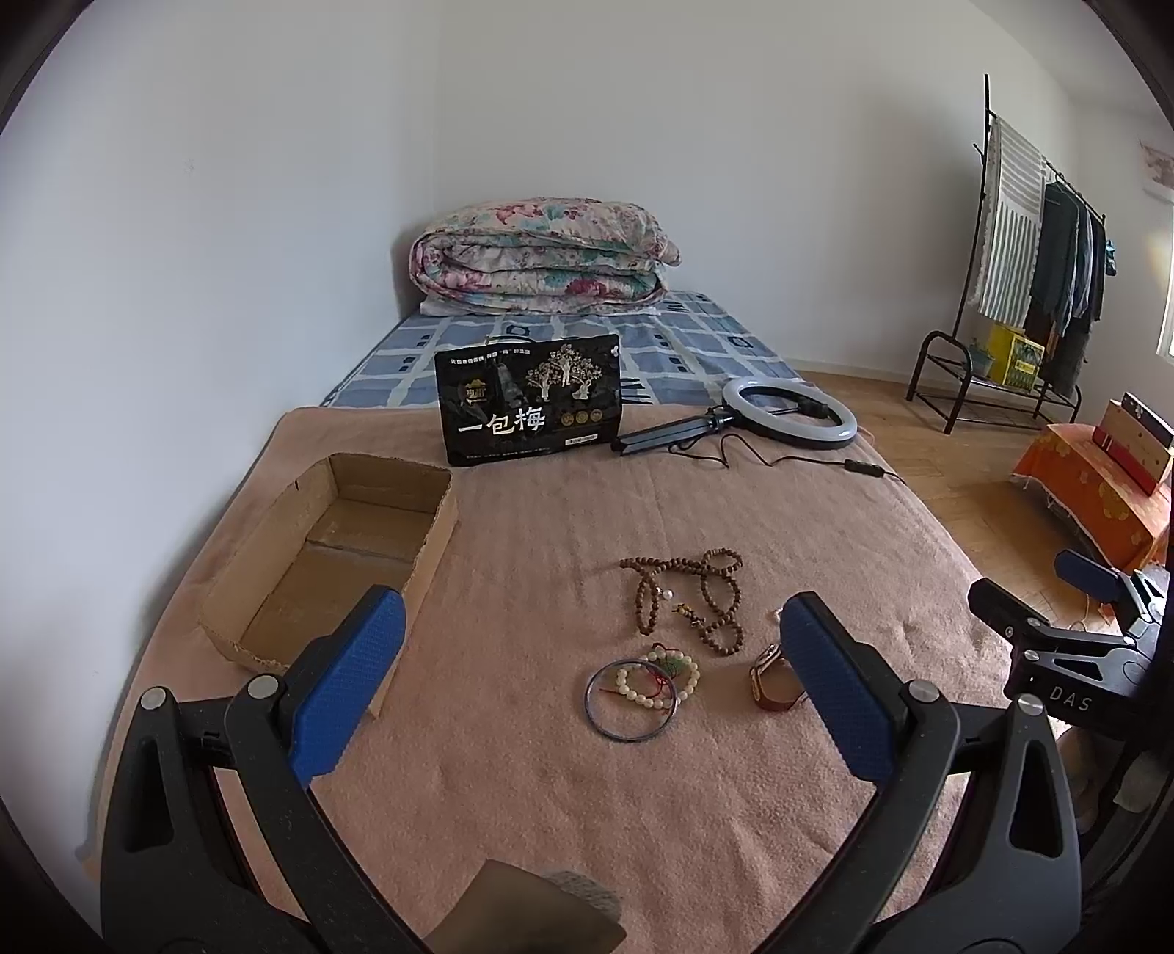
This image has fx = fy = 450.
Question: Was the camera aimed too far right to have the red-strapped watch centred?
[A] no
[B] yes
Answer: A

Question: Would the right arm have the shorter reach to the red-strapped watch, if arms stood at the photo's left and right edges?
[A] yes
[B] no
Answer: A

